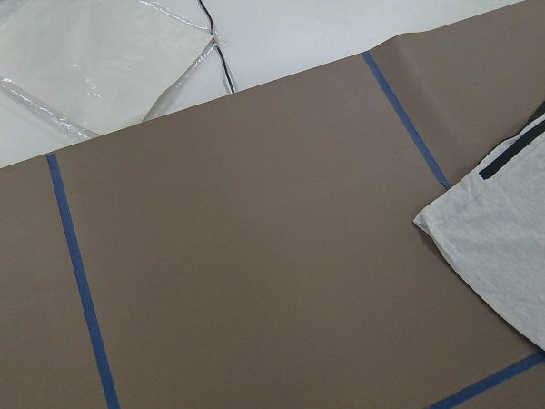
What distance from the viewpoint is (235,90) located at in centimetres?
64.5

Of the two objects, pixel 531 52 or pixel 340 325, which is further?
pixel 531 52

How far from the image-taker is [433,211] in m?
0.461

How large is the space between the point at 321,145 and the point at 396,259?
0.509ft

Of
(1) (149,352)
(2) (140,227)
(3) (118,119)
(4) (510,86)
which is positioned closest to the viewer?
(1) (149,352)

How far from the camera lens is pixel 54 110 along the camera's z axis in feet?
2.023

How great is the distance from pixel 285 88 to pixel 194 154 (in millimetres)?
140

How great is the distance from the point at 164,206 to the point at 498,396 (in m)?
0.385

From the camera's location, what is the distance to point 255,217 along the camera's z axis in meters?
0.461

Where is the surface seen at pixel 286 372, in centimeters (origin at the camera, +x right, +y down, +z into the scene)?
(1.3, 16.1, 40.3)

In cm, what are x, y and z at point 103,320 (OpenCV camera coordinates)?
(-16.7, 11.5, 41.8)

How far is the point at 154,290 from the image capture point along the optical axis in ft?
1.409

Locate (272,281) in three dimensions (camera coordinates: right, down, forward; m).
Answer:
(0.000, 0.079, 0.435)

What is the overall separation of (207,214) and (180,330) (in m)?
0.123

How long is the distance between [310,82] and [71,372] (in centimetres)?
41.2

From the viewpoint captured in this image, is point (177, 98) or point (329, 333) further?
point (177, 98)

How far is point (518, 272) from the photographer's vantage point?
0.442 m

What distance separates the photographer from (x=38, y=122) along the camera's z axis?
61.2cm

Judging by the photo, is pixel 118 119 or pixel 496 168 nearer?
pixel 496 168

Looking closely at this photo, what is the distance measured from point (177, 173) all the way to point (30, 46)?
38.0 cm

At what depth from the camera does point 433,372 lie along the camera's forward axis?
1.327ft

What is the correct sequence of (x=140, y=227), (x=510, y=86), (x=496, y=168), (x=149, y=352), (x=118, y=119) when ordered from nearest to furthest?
(x=149, y=352), (x=140, y=227), (x=496, y=168), (x=510, y=86), (x=118, y=119)

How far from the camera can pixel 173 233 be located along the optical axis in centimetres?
45.2
